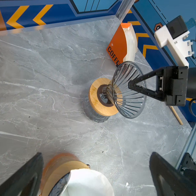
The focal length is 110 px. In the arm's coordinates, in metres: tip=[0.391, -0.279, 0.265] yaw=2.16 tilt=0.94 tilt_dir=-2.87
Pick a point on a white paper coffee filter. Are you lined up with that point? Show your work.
White paper coffee filter: at (87, 183)
Going straight down, the gripper lands at: (60, 151)
Gap right in the picture: about 0.036 m
Gap up in the picture: about -0.046 m
Picture right, in the arm's axes = (cos(yaw), sin(yaw)) = (cos(2.16), sin(2.16)) = (-0.556, 0.831)
Picture up, in the arm's axes = (-sin(yaw), cos(yaw)) = (-0.831, -0.556)
Move = gap right * picture right + gap up * picture up = 0.036 * (-0.556, 0.831) + (-0.046) * (-0.831, -0.556) = (0.018, 0.055) m
Goal = tip + move = (0.391, -0.279) + (0.018, 0.055) = (0.409, -0.224) m
Distance to move = sqrt(0.018^2 + 0.055^2) = 0.058 m
Lined up (within 0.02 m)? 0.058 >= 0.02, so no
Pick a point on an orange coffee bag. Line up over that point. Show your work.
Orange coffee bag: at (119, 45)
Going straight down, the gripper lands at: (60, 151)
Gap right in the picture: about 0.172 m
Gap up in the picture: about 0.352 m
Picture right, in the arm's axes = (cos(yaw), sin(yaw)) = (cos(2.16), sin(2.16)) = (-0.556, 0.831)
Picture up, in the arm's axes = (-sin(yaw), cos(yaw)) = (-0.831, -0.556)
Move = gap right * picture right + gap up * picture up = 0.172 * (-0.556, 0.831) + 0.352 * (-0.831, -0.556) = (-0.388, -0.053) m
Goal = tip + move = (0.391, -0.279) + (-0.388, -0.053) = (0.003, -0.332) m
Distance to move = sqrt((-0.388)^2 + (-0.053)^2) = 0.392 m
Already lined up (within 0.02 m)? 0.392 >= 0.02, so no
